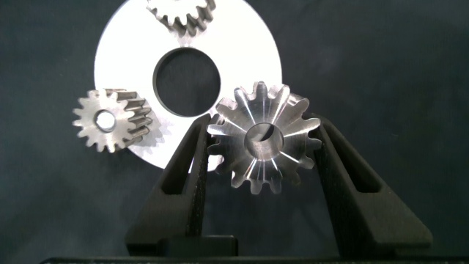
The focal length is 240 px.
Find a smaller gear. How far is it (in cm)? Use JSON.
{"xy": [185, 15], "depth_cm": 13.9}
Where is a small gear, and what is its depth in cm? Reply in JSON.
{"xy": [113, 121], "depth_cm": 15.2}
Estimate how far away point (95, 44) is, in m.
0.18
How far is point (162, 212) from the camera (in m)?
0.07
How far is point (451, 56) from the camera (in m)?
0.17
